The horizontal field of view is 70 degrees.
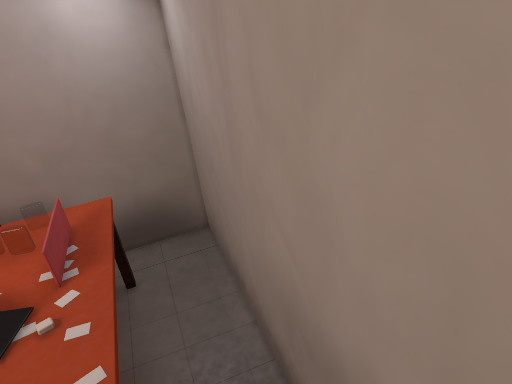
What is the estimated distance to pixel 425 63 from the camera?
470 mm

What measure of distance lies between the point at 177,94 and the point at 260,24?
191.1 centimetres

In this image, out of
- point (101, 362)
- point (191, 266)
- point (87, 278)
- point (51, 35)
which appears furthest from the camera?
point (191, 266)

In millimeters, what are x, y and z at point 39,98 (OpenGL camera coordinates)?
(-1442, 623, -2432)

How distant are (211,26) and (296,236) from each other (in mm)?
866

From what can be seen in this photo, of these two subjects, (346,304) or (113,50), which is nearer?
(346,304)

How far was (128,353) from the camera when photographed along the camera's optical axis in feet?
7.090

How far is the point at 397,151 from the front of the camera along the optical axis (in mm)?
569

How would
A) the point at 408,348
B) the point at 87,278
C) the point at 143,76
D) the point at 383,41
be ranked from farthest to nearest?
the point at 143,76 → the point at 87,278 → the point at 408,348 → the point at 383,41

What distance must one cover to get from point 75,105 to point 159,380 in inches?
73.07

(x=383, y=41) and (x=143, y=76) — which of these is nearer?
(x=383, y=41)

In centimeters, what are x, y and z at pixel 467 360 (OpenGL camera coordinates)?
(31.7, -25.3, -54.8)

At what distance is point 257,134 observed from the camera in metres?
1.219

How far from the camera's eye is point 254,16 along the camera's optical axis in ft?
3.167

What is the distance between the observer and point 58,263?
169.6 cm

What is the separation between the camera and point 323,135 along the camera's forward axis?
78.3 cm

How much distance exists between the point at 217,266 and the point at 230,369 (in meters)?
0.897

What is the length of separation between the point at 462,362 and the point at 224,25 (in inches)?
45.15

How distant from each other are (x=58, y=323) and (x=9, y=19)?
1883 mm

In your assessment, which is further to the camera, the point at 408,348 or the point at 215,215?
the point at 215,215

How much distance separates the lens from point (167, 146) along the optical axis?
2.865 m

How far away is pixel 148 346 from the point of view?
2188 mm

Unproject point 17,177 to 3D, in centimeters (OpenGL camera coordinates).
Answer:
(-168.5, 10.2, -257.8)
